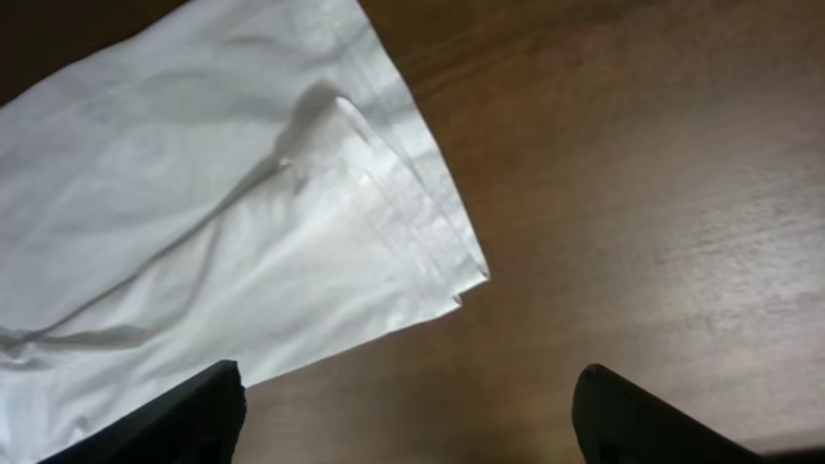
> distance camera the white fabric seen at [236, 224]
Round it.
31 cm
> right shift needed to reach the white fabric? Return a boolean.
False
